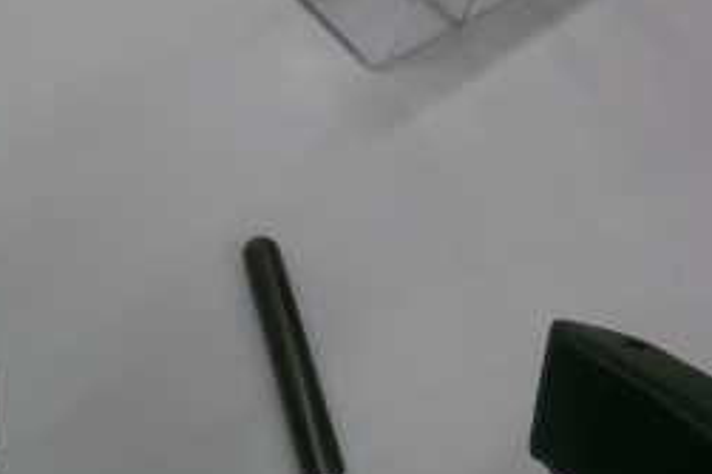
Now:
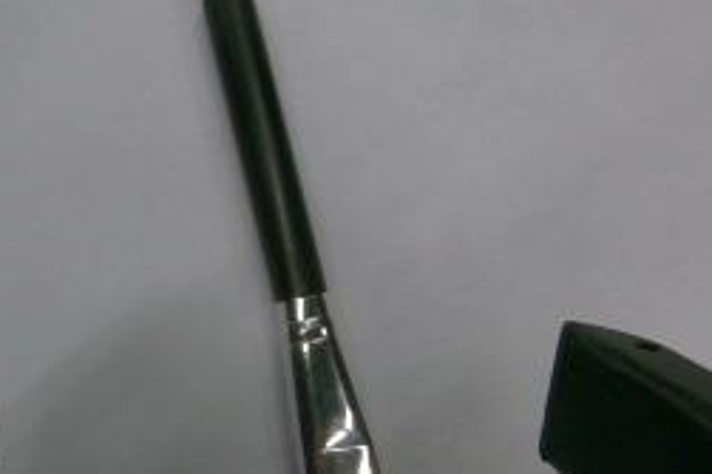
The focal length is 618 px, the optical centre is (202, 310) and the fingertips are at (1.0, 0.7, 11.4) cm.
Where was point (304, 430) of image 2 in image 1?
out of view
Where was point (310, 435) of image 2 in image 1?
out of view
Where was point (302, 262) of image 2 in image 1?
[324, 444]
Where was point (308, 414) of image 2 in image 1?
out of view
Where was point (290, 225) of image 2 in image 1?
[313, 416]
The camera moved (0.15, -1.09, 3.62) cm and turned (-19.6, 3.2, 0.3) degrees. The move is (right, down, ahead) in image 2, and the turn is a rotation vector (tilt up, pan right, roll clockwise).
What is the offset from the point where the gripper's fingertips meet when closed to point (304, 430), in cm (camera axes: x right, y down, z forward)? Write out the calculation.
Match in image 1: out of view, so can't triangulate
Estimated depth ~ 13.5 cm
Right of the camera = (x - centre x) * depth / focal length = (304 - 202) * 13.5 / 618 = 2.2 cm
Down from the camera = (y - centre y) * depth / focal length = (430 - 310) * 13.5 / 618 = 2.6 cm
From the fingertips = (right, down, depth) - fingertips = (2.2, 2.6, 13.5) - (1.0, 0.7, 11.4) = (1.2, 1.9, 2.1) cm
Between the fingers? no
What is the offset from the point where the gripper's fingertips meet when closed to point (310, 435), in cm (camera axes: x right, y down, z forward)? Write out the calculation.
Match in image 1: out of view, so can't triangulate
Estimated depth ~ 13.4 cm
Right of the camera = (x - centre x) * depth / focal length = (310 - 202) * 13.4 / 618 = 2.3 cm
Down from the camera = (y - centre y) * depth / focal length = (435 - 310) * 13.4 / 618 = 2.7 cm
From the fingertips = (right, down, depth) - fingertips = (2.3, 2.7, 13.4) - (1.0, 0.7, 11.4) = (1.3, 2.0, 2.0) cm
Between the fingers? no
